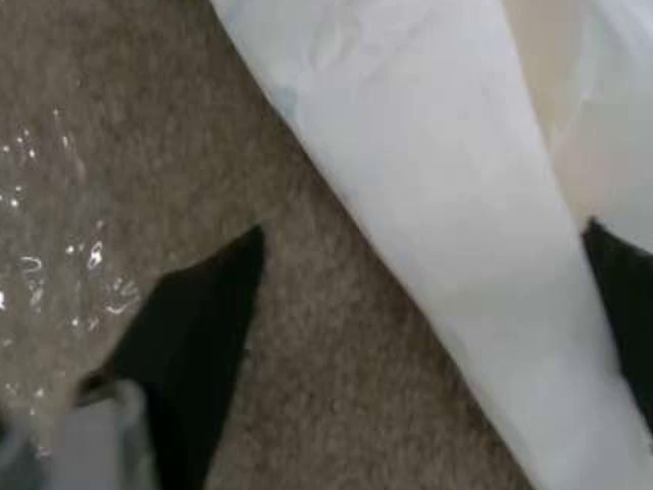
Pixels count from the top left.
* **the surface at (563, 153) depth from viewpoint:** 5.4 inches
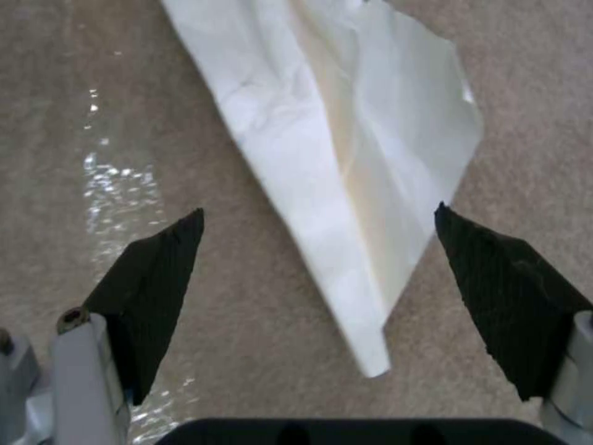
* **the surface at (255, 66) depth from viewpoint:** 6.9 inches
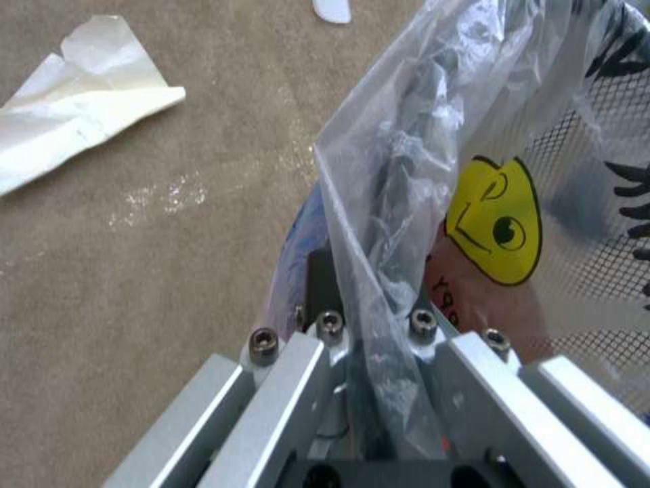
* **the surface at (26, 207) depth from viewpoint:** 15.9 inches
